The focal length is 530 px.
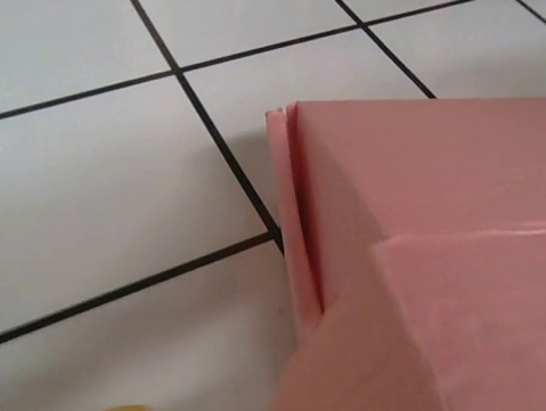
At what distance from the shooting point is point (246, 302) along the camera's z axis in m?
0.172

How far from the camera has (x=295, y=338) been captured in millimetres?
164

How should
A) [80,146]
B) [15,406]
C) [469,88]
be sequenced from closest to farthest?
1. [15,406]
2. [80,146]
3. [469,88]

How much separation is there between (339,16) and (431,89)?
2.68 inches

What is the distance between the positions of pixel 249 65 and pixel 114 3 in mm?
83

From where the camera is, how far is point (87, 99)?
9.10 inches

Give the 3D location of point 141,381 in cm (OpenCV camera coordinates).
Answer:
(-3.9, 5.2, 15.4)

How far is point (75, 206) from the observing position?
0.195 metres

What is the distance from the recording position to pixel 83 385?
6.03 inches

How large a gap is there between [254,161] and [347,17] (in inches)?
4.49

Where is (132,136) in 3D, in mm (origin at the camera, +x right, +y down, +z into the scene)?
(-56, -27, 218)

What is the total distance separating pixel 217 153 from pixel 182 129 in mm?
20

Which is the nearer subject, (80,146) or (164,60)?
(80,146)

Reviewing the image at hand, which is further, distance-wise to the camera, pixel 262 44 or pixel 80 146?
pixel 262 44

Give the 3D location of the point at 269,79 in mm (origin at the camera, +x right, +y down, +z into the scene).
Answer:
(-1, -57, 244)

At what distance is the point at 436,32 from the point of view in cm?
27.5

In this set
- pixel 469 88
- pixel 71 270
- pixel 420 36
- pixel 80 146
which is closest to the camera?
pixel 71 270

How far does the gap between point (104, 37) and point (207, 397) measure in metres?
0.182

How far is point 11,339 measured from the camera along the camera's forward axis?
16.1cm

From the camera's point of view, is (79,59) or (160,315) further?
(79,59)

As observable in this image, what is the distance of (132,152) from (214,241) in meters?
0.055

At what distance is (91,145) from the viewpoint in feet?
0.701

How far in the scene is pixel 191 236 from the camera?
18.8 centimetres
